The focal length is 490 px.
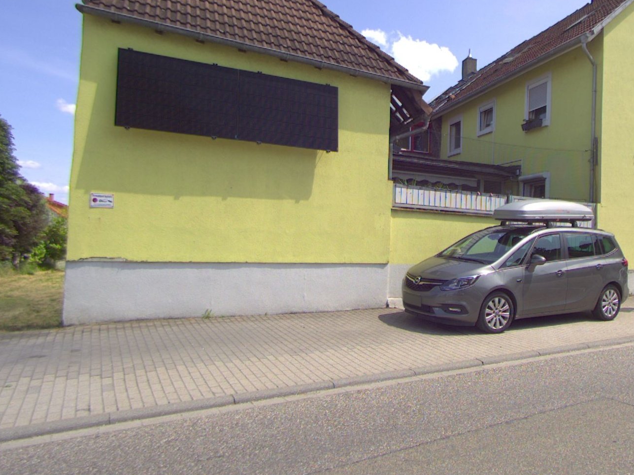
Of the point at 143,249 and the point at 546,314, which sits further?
the point at 546,314

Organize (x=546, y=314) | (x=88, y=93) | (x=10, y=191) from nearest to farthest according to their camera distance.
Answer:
1. (x=88, y=93)
2. (x=546, y=314)
3. (x=10, y=191)

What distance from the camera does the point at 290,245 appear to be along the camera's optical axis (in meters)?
8.50

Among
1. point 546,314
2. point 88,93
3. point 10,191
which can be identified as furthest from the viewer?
point 10,191

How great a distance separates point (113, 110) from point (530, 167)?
1091 centimetres

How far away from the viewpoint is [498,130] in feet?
49.5

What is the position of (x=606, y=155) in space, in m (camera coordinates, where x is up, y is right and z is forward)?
(1.93, 7.08, 11.08)

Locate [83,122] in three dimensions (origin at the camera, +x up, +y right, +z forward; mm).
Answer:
(1604, -3324, 7448)

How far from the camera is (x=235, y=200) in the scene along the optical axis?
8.14 meters

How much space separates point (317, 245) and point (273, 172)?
56.2 inches

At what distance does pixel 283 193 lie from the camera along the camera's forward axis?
8.41 m

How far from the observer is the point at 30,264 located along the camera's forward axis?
45324 mm

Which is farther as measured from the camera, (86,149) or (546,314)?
(546,314)

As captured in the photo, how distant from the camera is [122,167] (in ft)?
25.1

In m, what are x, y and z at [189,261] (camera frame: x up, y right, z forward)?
(-0.36, -1.99, 8.01)

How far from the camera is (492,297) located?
23.8 ft

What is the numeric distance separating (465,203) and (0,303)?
2316cm

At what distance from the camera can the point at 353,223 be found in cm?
884

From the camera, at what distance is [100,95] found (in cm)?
752

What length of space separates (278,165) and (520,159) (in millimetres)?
8806

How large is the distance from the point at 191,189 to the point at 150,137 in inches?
38.1

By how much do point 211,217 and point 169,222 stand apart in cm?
62

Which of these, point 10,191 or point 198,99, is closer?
point 198,99
